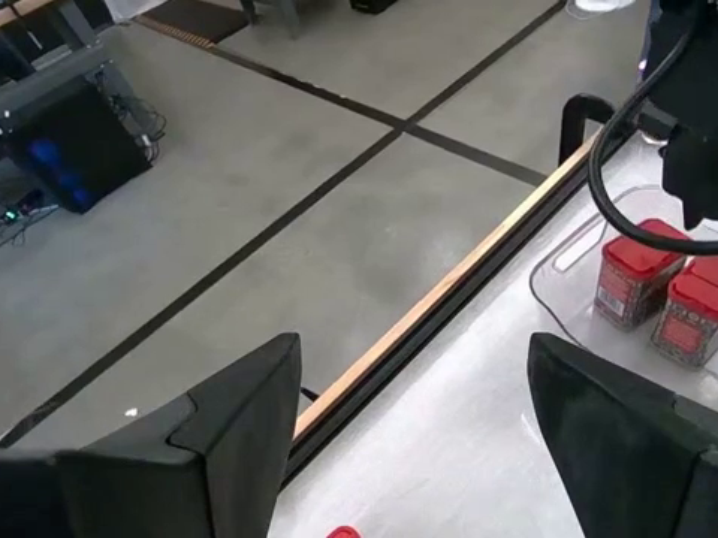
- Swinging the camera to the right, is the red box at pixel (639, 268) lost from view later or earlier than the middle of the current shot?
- Later.
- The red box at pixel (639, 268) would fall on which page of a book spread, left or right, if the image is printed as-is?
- Right.
